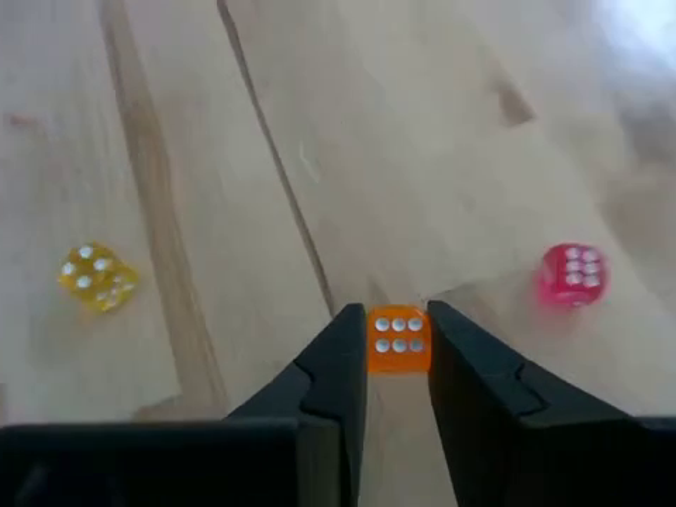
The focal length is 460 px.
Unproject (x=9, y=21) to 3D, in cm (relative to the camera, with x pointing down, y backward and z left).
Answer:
(-8.8, -17.9, 12.5)

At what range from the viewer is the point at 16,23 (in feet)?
0.587

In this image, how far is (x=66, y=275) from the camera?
4.84 inches

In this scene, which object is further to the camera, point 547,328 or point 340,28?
point 340,28

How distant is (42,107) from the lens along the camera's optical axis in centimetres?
16.2

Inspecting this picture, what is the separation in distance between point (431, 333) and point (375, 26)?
12.7 centimetres

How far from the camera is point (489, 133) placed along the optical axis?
0.492 feet

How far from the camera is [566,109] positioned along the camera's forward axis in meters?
0.153

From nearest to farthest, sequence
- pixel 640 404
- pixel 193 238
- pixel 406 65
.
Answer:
pixel 640 404 < pixel 193 238 < pixel 406 65

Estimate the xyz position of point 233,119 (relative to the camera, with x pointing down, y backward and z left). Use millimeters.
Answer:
(-45, -157, 35)

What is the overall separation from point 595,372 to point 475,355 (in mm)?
64

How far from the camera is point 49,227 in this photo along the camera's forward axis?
0.470 ft

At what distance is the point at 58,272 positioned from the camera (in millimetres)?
137

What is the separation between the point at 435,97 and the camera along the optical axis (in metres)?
0.157

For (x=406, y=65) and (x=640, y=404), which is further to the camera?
(x=406, y=65)

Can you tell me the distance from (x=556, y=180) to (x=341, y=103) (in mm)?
75

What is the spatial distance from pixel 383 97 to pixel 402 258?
2.35 inches

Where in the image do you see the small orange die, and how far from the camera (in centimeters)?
(397, 338), 10.0 centimeters
